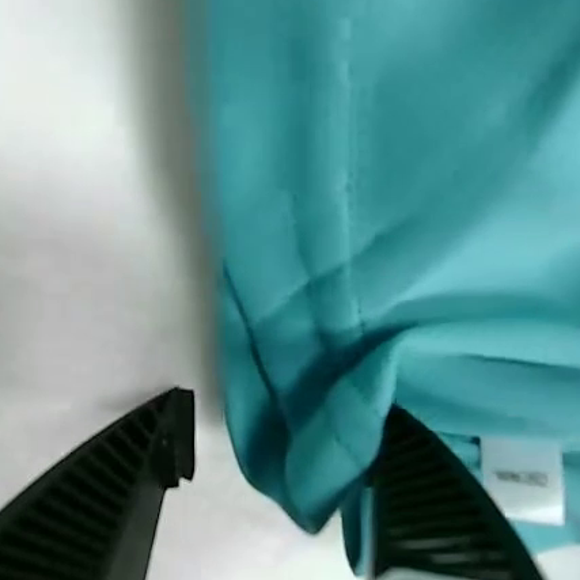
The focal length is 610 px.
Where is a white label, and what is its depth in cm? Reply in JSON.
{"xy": [522, 478], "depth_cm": 13.6}
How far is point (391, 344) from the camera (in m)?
0.12
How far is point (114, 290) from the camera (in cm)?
11.4
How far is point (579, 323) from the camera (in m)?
0.13
